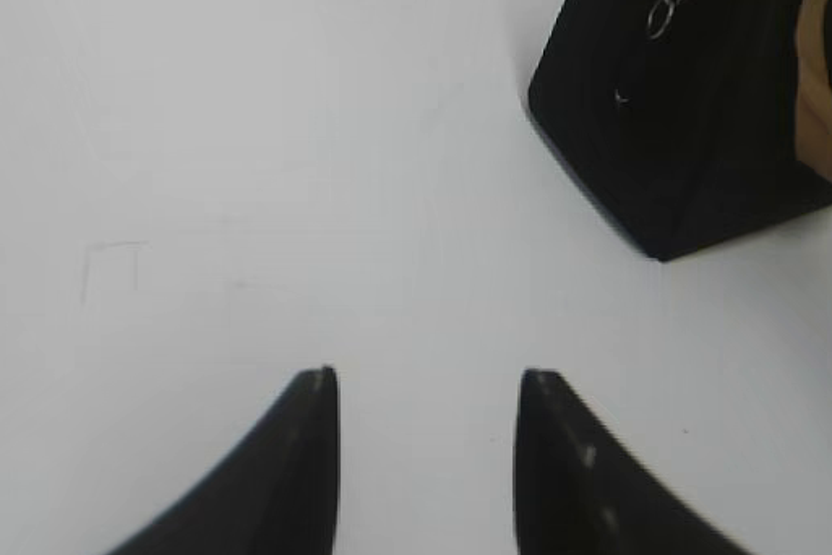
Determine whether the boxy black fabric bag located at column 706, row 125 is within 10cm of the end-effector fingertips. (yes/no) no
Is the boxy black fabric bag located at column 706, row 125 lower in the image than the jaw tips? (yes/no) no
